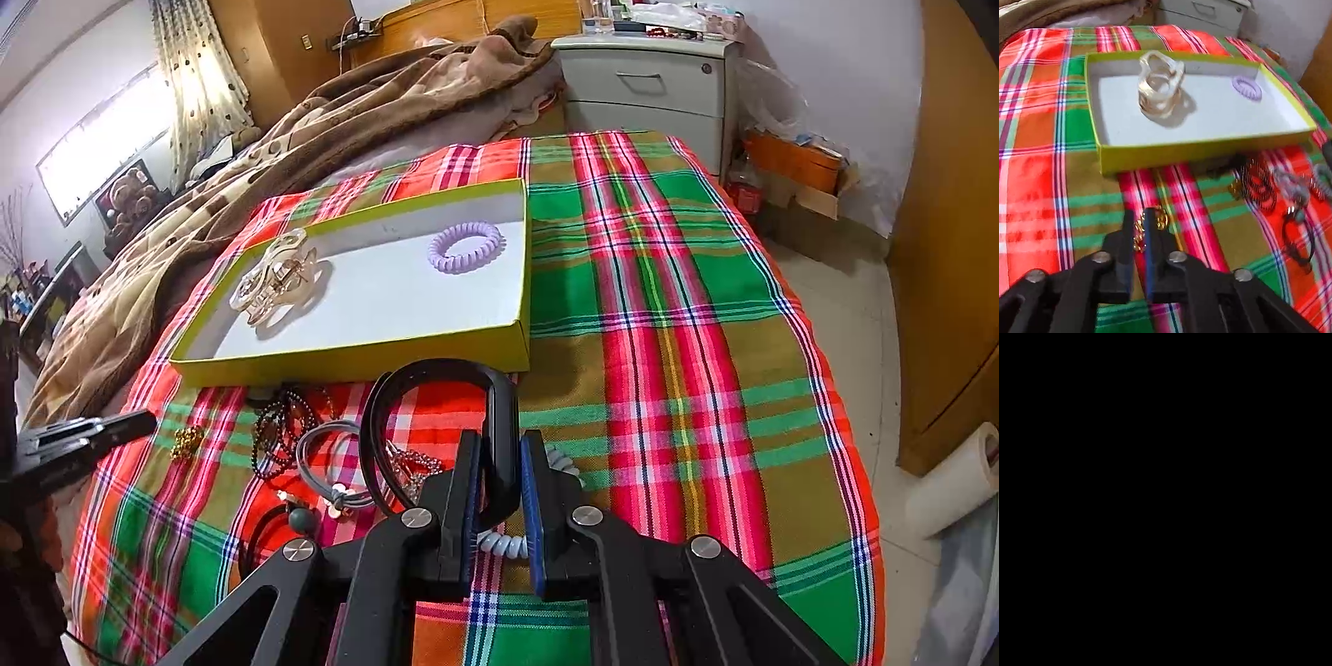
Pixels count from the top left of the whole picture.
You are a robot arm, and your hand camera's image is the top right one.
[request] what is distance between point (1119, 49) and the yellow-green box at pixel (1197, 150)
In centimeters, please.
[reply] About 21.7cm, straight-line.
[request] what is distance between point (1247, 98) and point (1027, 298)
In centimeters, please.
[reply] About 32.1cm, straight-line.
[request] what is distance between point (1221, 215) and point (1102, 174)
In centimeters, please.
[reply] About 10.6cm, straight-line.
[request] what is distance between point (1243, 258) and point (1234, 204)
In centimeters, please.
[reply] About 5.0cm, straight-line.
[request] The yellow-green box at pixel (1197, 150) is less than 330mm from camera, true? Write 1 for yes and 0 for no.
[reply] 1
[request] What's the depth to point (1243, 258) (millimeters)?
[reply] Close to 155mm.
